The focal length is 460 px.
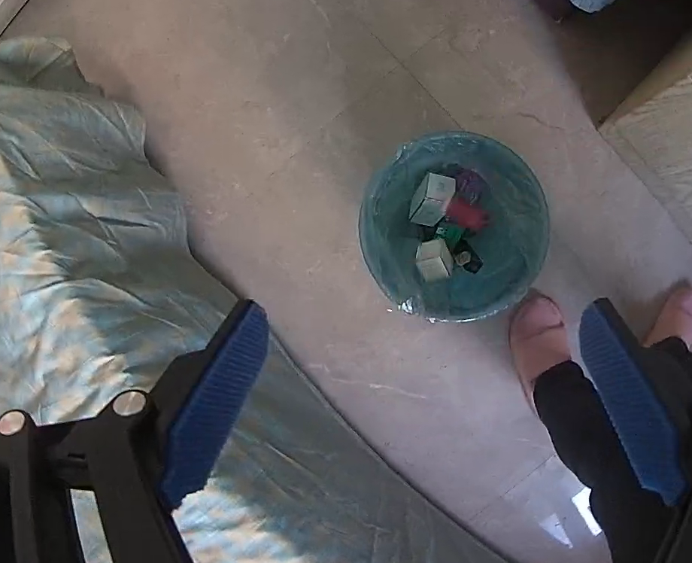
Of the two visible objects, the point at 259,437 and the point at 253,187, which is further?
the point at 253,187

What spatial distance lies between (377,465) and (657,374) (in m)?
0.760

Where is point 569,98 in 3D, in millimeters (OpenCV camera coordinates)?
(427, -346, 769)

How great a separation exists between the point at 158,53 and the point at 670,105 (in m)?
0.997

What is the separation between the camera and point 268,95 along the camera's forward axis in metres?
0.848

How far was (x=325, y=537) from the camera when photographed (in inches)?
20.45

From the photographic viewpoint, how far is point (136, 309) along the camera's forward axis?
1.784ft

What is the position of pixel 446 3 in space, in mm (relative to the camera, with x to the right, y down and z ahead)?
(187, -550, 787)

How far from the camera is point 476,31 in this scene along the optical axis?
78.3 centimetres

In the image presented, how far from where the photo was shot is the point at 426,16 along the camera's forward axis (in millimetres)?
795

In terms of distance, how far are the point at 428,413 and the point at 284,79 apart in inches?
27.52

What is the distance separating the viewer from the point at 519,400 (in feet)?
2.722

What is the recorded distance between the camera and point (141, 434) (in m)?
0.085

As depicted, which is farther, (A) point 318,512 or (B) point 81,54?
(B) point 81,54

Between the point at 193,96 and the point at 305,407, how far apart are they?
63.9 cm

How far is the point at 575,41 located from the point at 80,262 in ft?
3.106

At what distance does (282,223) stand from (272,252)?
5.6cm

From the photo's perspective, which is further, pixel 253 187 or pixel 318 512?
pixel 253 187

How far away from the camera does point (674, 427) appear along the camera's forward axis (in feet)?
0.240

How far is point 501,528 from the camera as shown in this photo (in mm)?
858

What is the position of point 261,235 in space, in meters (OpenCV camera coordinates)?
(-0.160, -0.082, 0.862)
